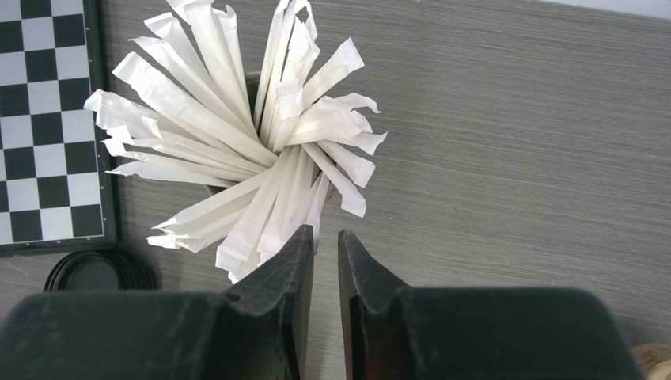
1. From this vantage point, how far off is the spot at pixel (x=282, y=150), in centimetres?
Roughly 21.3 centimetres from the viewpoint.
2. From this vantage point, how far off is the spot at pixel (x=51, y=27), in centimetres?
Roughly 37.9 centimetres from the viewpoint.
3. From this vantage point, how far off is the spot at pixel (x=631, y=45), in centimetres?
Roughly 37.4 centimetres from the viewpoint.
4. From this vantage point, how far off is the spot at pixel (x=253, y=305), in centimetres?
Roughly 6.9 centimetres from the viewpoint.
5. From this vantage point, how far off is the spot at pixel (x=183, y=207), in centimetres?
Roughly 39.6 centimetres from the viewpoint.
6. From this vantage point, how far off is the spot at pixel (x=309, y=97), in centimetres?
Roughly 18.3 centimetres from the viewpoint.
